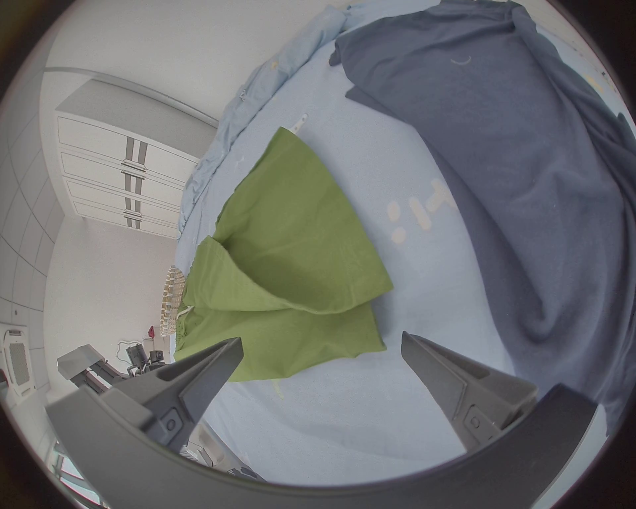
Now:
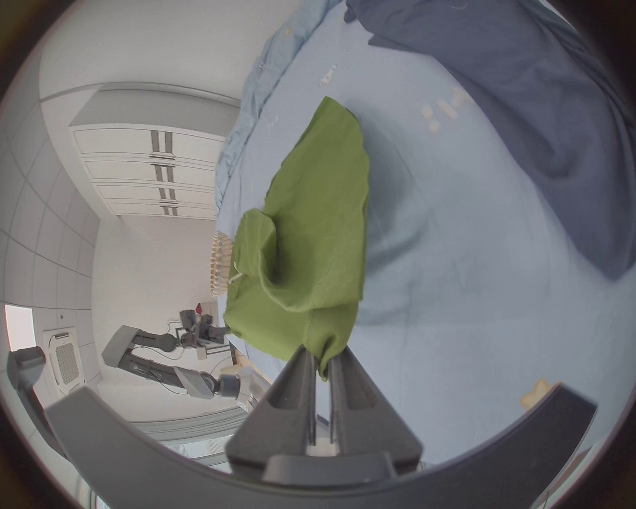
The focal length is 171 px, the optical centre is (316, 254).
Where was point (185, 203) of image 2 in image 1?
[149, 218]
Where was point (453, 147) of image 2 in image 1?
[416, 273]
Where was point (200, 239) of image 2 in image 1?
[160, 257]
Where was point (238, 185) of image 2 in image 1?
[199, 218]
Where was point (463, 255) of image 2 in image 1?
[401, 398]
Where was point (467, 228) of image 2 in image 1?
[411, 374]
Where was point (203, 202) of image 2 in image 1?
[167, 220]
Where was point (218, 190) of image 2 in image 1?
[182, 215]
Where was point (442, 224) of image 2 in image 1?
[384, 362]
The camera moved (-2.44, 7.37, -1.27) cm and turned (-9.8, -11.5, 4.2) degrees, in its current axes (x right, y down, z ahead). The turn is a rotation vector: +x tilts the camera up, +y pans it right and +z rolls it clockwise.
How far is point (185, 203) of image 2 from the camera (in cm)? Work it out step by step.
In image 1: (149, 218)
Lens distortion: too large to triangulate
Depth by eye ≈ 178.8 cm
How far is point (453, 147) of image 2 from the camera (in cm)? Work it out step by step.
In image 1: (416, 273)
Lens distortion: too large to triangulate
Depth by eye ≈ 9.7 cm
